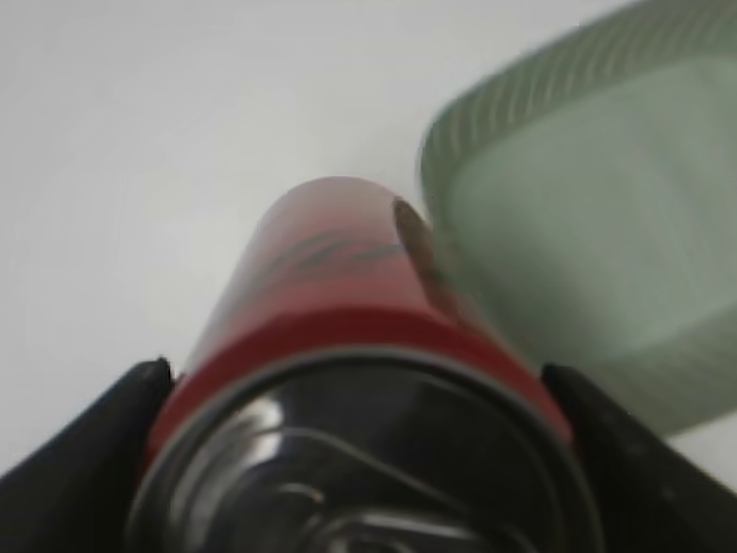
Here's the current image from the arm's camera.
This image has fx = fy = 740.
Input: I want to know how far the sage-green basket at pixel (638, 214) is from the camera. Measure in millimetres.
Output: 372 mm
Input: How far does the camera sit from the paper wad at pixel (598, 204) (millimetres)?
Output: This photo doesn't show any paper wad.
